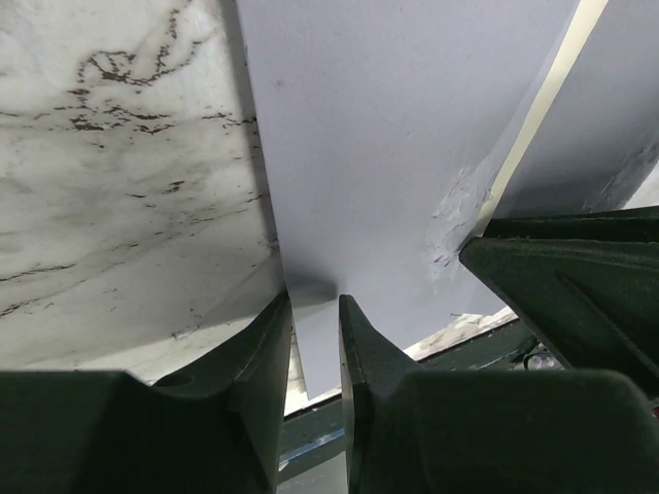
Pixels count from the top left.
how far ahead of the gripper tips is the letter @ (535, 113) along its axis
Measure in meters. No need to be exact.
0.04 m
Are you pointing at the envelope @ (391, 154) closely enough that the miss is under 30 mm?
no
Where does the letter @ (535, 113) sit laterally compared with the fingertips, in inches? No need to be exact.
3 in right
